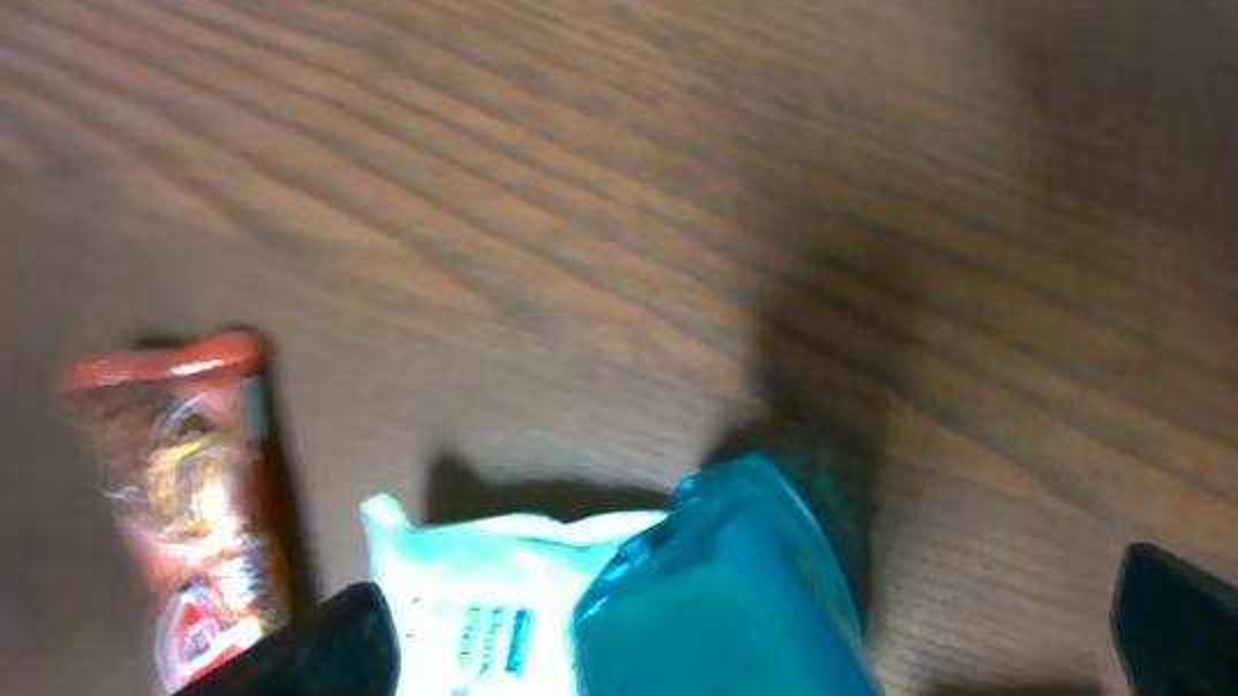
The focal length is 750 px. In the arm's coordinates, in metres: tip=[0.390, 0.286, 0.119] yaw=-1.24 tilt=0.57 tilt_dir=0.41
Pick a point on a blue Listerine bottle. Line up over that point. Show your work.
Blue Listerine bottle: pixel (729, 687)
Spot straight below the gripper: (729, 633)
Offset right in the picture ≈ 0.001 m
Offset up in the picture ≈ -0.003 m
Picture right, in the arm's axes = (cos(yaw), sin(yaw)) = (cos(-1.24), sin(-1.24)) = (0.325, -0.946)
Picture up, in the arm's axes = (-sin(yaw), cos(yaw)) = (0.946, 0.325)
Move = offset right × picture right + offset up × picture up = 0.001 × (0.325, -0.946) + (-0.003) × (0.946, 0.325) = (-0.003, -0.002) m
New position = tip + move = (0.390, 0.286) + (-0.003, -0.002) = (0.387, 0.284) m
Length of the move = √((-0.003)² + (-0.002)²) = 0.004 m
Already lined up (within 0.02 m)? 0.004 < 0.02, so yes
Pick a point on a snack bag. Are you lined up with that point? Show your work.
Snack bag: pixel (485, 579)
Spot straight below the gripper: (729, 633)
Offset right in the picture ≈ -0.069 m
Offset up in the picture ≈ -0.009 m (measured parallel to the ground, though from here the point appears above the landing spot)
Picture right, in the arm's axes = (cos(yaw), sin(yaw)) = (cos(-1.24), sin(-1.24)) = (0.325, -0.946)
Picture up, in the arm's axes = (-sin(yaw), cos(yaw)) = (0.946, 0.325)
Move = offset right × picture right + offset up × picture up = -0.069 × (0.325, -0.946) + (-0.009) × (0.946, 0.325) = (-0.031, 0.062) m
New position = tip + move = (0.390, 0.286) + (-0.031, 0.062) = (0.359, 0.348) m
Length of the move = √((-0.031)² + 0.062²) = 0.069 m
Lined up (within 0.02 m)? 0.069 ≥ 0.02, so no
